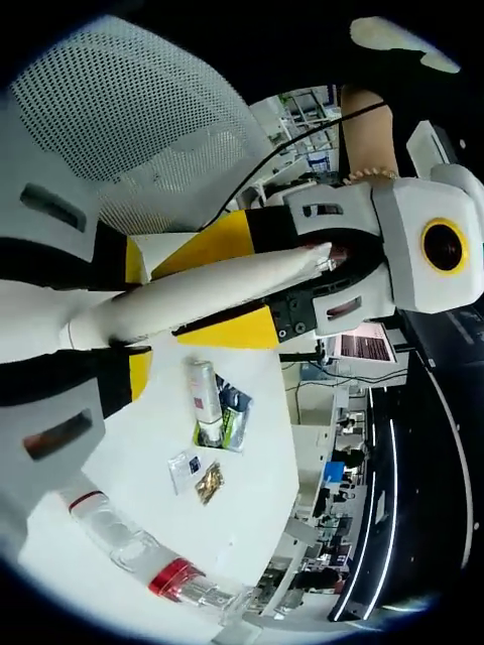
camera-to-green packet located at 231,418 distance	35cm.
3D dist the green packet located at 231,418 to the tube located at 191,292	33cm.
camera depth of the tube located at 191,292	8cm.
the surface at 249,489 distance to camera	38cm.
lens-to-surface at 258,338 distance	10cm.
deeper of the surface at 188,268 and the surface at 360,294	The surface at 360,294.
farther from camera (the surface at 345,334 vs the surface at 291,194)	The surface at 345,334.
